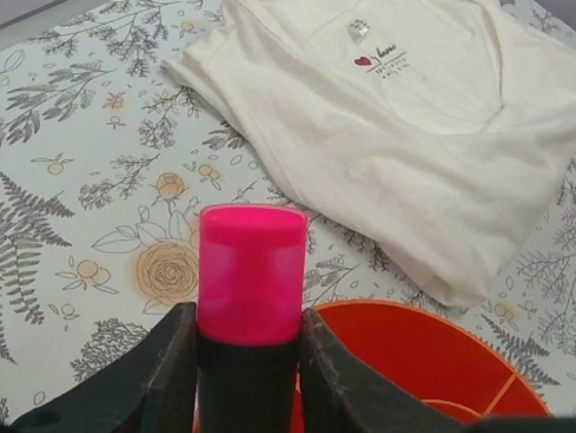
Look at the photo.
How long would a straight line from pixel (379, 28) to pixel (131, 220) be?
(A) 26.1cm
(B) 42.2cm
A
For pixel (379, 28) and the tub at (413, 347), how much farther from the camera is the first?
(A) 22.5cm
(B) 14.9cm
A
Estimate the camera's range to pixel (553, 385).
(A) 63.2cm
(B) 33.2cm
B
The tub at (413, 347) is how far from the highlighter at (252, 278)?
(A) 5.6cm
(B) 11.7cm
B
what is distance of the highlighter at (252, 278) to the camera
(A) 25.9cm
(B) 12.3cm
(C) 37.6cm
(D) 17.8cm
B
